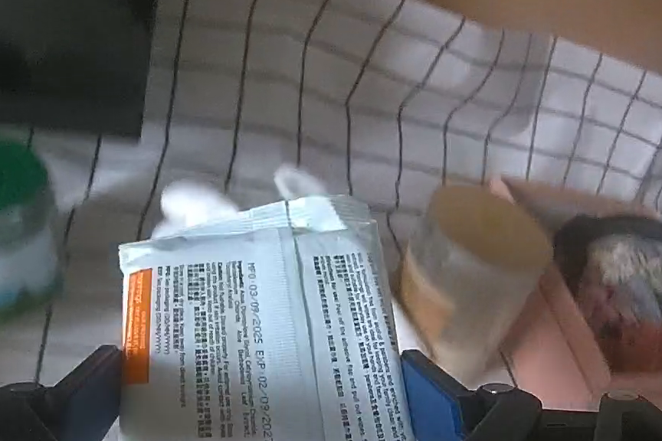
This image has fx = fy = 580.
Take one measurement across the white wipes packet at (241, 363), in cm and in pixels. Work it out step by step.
True span ~ 7.0 cm
Edge pixels: (124, 366), (398, 361)
Apparent span = sqrt((398 - 124)**2 + (366 - 361)**2) = 274 px
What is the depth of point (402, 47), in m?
0.406
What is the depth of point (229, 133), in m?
0.394
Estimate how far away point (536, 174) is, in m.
0.491
